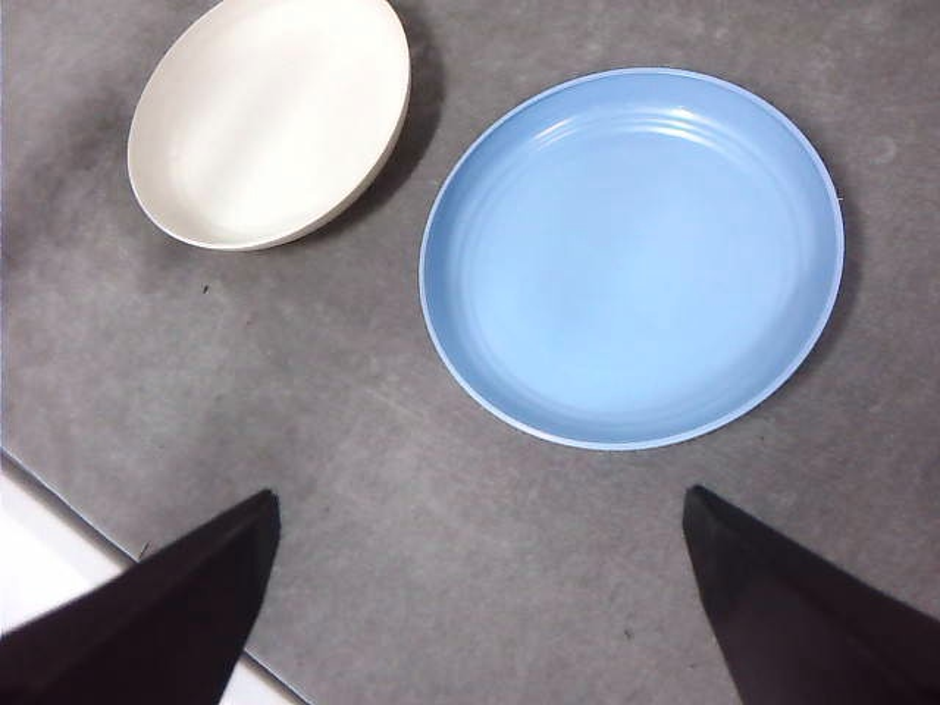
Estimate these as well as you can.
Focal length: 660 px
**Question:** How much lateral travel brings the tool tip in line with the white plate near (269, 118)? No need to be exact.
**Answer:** 14 cm to the left

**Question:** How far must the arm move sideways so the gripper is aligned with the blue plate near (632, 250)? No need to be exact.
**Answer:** 8 cm to the right

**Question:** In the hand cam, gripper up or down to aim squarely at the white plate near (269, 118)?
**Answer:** Up

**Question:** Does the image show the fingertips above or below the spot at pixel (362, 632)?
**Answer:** Above

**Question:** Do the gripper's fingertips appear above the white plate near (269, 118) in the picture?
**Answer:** No

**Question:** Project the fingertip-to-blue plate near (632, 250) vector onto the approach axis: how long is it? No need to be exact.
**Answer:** About 23 cm

